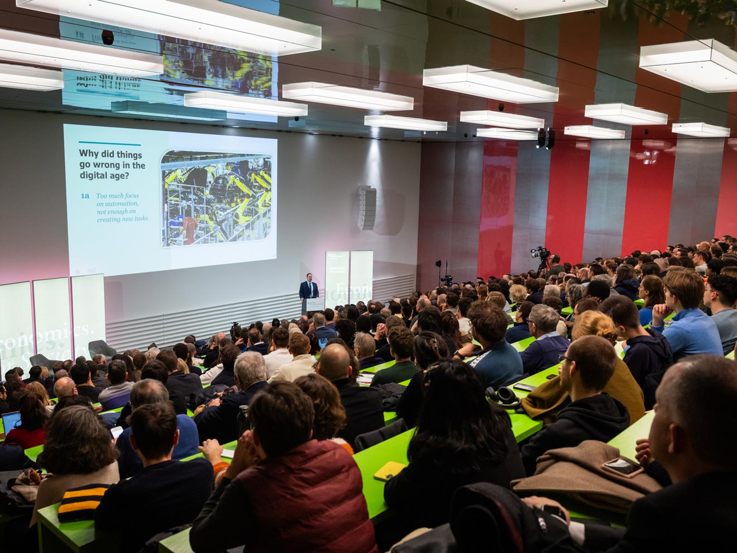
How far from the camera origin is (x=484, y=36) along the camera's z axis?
4.35 m

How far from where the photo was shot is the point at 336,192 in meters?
14.1

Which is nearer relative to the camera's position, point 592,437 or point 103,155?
point 592,437

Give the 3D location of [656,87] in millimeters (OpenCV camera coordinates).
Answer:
(3024, -1994, 6369)

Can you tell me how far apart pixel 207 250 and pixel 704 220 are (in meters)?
10.3

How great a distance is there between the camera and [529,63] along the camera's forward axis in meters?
5.39

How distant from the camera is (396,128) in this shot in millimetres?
11514

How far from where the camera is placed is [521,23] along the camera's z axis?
13.0 feet

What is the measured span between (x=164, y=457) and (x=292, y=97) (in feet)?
18.8

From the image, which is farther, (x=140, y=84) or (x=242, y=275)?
(x=242, y=275)

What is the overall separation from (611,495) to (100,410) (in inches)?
170

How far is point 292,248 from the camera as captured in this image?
43.6 feet

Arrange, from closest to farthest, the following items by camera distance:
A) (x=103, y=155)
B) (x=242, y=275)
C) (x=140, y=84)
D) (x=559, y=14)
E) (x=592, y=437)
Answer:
(x=592, y=437), (x=559, y=14), (x=140, y=84), (x=103, y=155), (x=242, y=275)

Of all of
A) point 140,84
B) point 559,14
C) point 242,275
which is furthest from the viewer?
point 242,275

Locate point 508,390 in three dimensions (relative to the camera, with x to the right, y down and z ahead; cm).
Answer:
(80, 65, 341)

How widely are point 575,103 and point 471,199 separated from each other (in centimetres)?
778

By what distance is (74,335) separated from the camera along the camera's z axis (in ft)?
32.0

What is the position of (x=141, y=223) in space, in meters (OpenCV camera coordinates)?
(-4.06, -0.95, 10.55)

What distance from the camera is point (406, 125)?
433 inches

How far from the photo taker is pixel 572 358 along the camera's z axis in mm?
2741

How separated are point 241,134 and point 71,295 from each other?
4.49 m

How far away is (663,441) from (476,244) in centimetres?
1465

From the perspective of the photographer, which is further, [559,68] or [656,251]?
[656,251]
